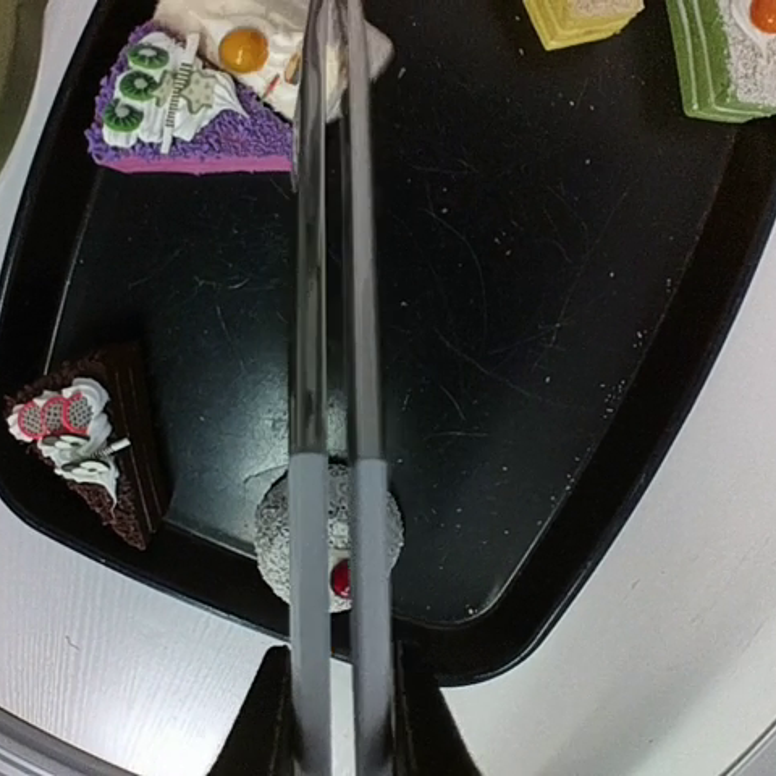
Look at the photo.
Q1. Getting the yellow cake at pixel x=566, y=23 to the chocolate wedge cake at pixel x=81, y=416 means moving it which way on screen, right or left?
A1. left

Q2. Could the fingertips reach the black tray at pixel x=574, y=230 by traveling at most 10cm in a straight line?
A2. no

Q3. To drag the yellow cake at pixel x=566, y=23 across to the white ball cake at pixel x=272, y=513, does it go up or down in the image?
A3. down

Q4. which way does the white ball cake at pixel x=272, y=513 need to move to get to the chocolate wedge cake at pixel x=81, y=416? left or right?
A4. left

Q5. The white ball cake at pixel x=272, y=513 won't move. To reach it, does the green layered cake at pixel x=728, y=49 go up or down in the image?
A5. down

